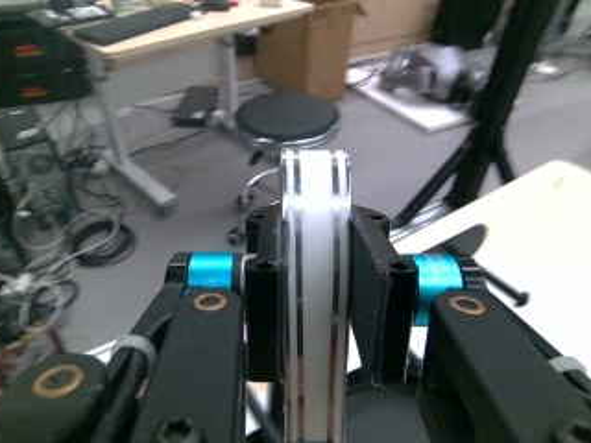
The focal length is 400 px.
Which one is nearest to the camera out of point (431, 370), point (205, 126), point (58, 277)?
point (431, 370)

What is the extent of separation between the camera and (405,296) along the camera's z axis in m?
0.077

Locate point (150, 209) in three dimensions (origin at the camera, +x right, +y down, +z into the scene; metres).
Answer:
(-0.568, -0.047, 1.541)

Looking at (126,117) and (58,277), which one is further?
(126,117)

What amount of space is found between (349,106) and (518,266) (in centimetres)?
199.2

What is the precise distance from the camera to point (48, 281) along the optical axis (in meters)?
1.218

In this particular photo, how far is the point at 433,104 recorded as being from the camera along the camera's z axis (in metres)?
2.278

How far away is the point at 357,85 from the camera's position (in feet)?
8.087

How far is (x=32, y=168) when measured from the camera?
1274 millimetres

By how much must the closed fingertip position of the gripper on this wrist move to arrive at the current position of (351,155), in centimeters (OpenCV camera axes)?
(25.8, -31.5, 178.6)

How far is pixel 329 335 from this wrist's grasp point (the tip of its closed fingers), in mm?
27

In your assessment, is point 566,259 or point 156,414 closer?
point 156,414

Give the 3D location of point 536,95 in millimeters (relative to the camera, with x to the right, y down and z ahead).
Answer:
(1463, -770, 2499)

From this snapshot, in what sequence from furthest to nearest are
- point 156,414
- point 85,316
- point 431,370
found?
point 85,316 → point 431,370 → point 156,414

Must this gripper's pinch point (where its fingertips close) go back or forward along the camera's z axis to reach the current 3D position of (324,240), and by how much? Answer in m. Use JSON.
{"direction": "back", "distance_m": 0.020}

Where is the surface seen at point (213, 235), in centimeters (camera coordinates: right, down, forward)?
(-29.9, 5.0, 144.1)

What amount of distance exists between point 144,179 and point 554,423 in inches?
66.39

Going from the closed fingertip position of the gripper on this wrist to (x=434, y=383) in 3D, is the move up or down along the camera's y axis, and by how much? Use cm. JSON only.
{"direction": "down", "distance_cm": 2.2}

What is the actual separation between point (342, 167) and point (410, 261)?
31 mm

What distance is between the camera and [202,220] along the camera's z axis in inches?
59.03

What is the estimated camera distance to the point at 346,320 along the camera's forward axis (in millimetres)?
96

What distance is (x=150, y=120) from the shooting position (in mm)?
2110

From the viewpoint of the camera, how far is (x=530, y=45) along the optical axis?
1.173 metres

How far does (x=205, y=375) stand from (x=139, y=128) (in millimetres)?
2209

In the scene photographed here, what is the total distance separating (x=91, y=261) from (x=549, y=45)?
141.05 inches

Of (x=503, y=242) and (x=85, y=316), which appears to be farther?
(x=85, y=316)

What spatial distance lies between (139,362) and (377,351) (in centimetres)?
4.5
